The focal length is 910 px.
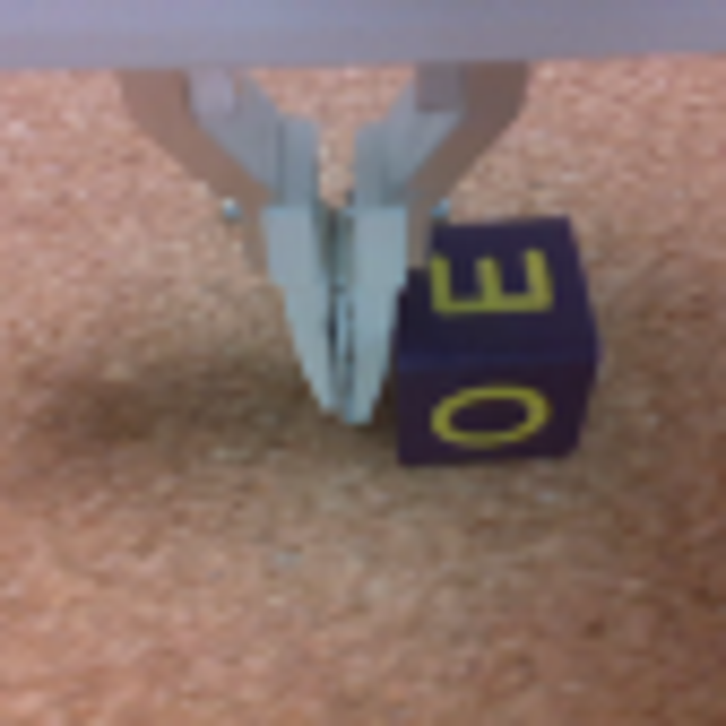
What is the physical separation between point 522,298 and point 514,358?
2.4cm

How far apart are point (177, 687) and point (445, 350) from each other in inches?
3.71

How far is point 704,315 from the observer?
0.647 ft

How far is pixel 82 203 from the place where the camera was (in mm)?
235

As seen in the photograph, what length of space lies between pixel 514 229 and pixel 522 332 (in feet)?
0.10

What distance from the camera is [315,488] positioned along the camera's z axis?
0.587 ft

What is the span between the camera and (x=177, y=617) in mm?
165

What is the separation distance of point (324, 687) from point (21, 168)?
16.4 centimetres

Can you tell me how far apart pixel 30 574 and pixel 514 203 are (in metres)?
0.14

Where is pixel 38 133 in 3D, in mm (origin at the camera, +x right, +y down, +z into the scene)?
(-92, -64, 253)

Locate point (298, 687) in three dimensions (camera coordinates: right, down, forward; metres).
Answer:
(-0.013, 0.055, 0.156)

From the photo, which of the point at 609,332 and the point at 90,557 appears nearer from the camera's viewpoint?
the point at 90,557

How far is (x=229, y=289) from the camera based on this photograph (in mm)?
213

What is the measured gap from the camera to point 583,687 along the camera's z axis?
0.500 ft

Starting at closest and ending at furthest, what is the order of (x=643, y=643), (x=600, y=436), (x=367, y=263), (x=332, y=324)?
(x=643, y=643) → (x=600, y=436) → (x=367, y=263) → (x=332, y=324)

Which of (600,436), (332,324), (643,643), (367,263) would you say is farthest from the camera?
(332,324)

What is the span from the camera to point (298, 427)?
18.8 cm

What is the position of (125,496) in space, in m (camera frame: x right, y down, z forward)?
(-0.049, 0.026, 0.181)

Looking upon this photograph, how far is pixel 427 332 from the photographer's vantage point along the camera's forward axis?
21.4cm

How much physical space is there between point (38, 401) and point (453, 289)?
3.64 inches

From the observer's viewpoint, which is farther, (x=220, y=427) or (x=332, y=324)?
(x=332, y=324)

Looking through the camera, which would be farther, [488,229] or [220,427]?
[220,427]

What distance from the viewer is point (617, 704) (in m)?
0.15
